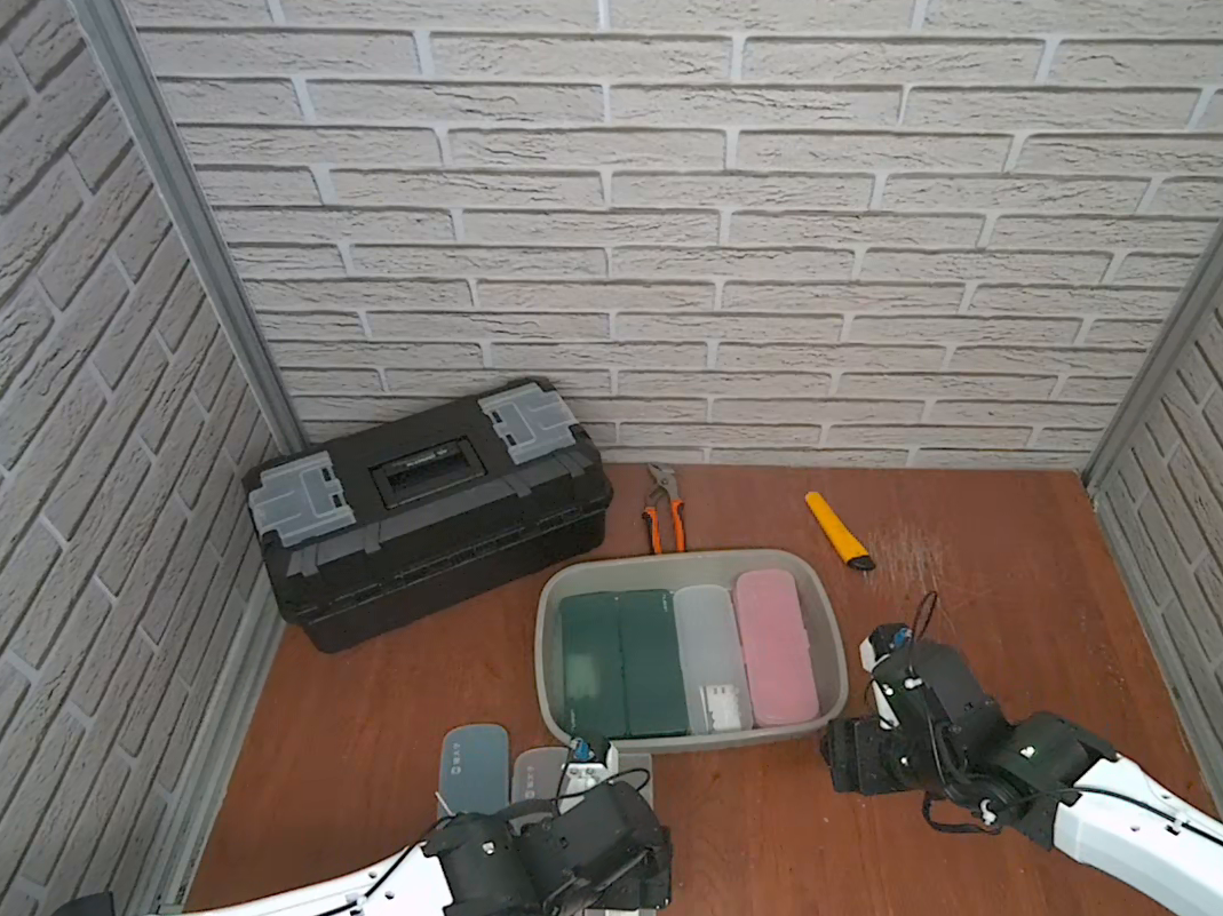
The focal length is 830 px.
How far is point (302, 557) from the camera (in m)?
0.905
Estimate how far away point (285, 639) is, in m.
1.048
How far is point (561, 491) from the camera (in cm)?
100.3
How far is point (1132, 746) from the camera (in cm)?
95.9
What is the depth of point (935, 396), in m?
1.171
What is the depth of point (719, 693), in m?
0.973
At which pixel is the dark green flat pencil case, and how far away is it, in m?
(652, 683), 0.979 m
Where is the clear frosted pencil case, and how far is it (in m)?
(711, 679), 0.999 m
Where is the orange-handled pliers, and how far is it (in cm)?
(664, 493), 119.9 cm
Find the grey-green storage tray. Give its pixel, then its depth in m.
(632, 648), 1.010 m
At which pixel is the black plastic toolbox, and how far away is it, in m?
(372, 538), 0.930 m
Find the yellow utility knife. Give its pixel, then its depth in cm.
(847, 546), 114.2 cm
